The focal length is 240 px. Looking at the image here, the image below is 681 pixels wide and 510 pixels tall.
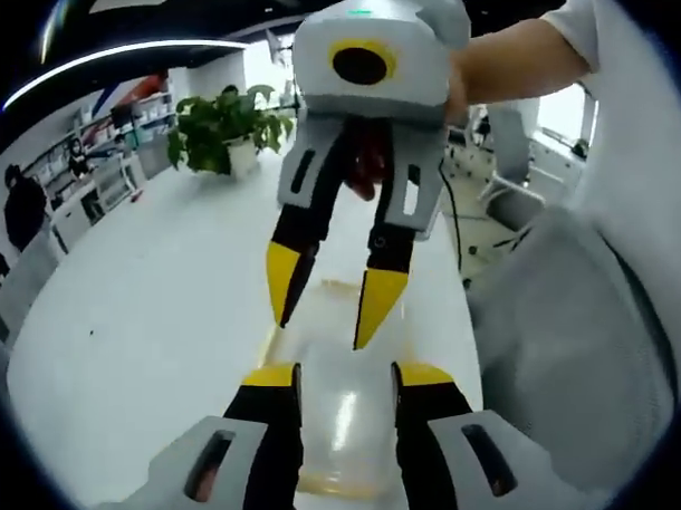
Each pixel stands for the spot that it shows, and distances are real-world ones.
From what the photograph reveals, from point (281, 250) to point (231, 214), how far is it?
41.0cm

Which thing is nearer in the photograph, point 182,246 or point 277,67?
point 182,246

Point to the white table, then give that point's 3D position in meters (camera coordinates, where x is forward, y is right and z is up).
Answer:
(151,308), at (0.276, -0.297, -0.084)

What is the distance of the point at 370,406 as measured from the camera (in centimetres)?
19.1

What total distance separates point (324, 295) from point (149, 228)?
51.7cm

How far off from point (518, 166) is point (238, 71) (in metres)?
6.114

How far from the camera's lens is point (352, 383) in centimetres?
21.1

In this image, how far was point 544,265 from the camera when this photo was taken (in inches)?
7.21

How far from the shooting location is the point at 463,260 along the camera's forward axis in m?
1.336

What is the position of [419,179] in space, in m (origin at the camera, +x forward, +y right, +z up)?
(0.115, 0.041, 0.040)

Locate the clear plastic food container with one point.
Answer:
(342, 426)

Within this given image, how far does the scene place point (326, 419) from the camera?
0.183m

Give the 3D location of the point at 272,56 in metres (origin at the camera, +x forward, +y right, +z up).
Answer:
(1.358, -0.562, 1.607)

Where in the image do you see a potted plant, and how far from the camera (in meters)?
[223, 128], 0.487 meters

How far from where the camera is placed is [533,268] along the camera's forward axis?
19.8 centimetres

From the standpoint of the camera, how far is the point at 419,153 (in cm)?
11.3

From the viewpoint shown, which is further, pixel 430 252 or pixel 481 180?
pixel 481 180

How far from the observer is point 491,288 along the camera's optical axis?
25.4 cm

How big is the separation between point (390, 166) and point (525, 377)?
0.243 metres

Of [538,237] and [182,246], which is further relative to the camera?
[182,246]
